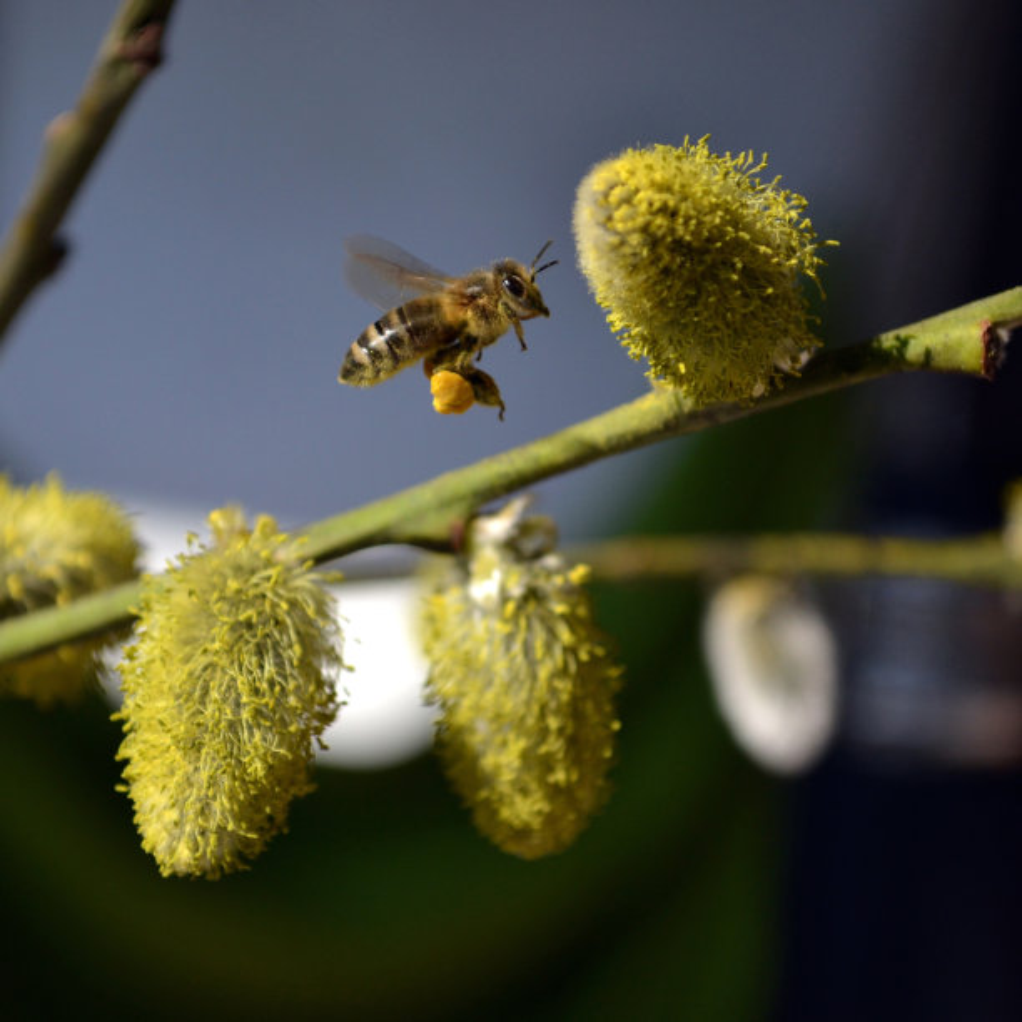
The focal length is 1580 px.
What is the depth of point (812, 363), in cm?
9.6
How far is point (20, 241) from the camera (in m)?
0.114
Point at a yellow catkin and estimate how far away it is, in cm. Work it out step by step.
Pixel: (226, 697)
Endpoints: (192, 874), (259, 520)
Span in pixels = sqrt((259 - 192)^2 + (874 - 520)^2) = 360 px
Physical span ≈ 2.2 cm
Depth = focal length * physical span / span in pixels = 1580 * 2.2 / 360 = 9.7 cm
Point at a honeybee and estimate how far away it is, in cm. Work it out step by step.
Pixel: (436, 314)
Endpoints: (359, 334), (548, 311)
Span in pixels = sqrt((548 - 359)^2 + (334 - 311)^2) = 190 px
Physical span ≈ 1.3 cm
Depth = focal length * physical span / span in pixels = 1580 * 1.3 / 190 = 10.8 cm
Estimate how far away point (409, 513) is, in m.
0.100
